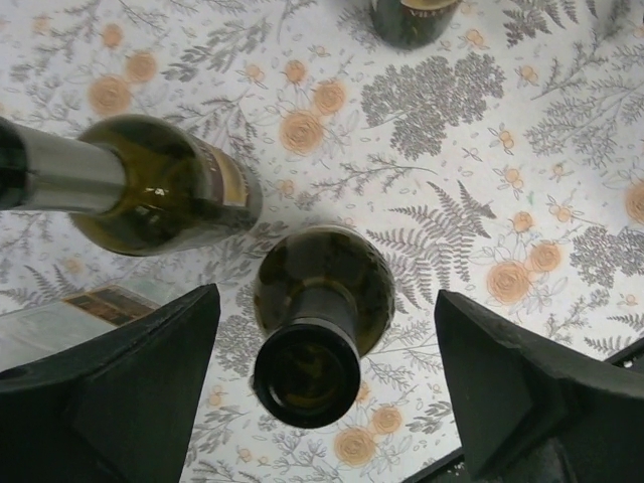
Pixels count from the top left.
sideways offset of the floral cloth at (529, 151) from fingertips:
right by 0.184 meters
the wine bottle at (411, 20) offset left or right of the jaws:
right by 0.062 meters
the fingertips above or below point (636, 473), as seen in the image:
above
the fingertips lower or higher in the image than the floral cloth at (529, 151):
lower
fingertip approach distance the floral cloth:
0.240 meters
